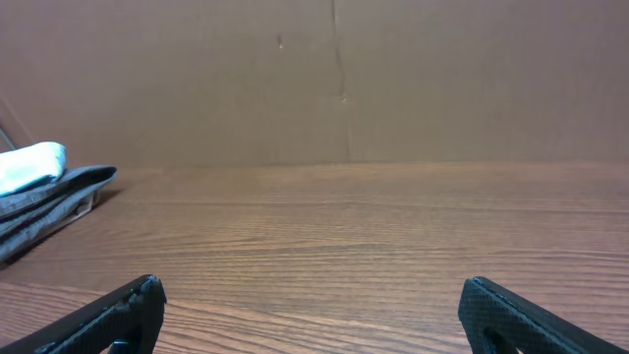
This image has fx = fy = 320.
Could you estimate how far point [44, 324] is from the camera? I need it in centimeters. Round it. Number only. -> 35
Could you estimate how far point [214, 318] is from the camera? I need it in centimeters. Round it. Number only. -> 33
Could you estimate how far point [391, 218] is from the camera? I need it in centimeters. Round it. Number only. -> 45
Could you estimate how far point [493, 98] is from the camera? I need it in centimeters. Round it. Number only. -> 53
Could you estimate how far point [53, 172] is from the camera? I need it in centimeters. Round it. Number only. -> 53
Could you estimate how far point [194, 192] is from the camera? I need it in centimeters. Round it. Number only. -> 62
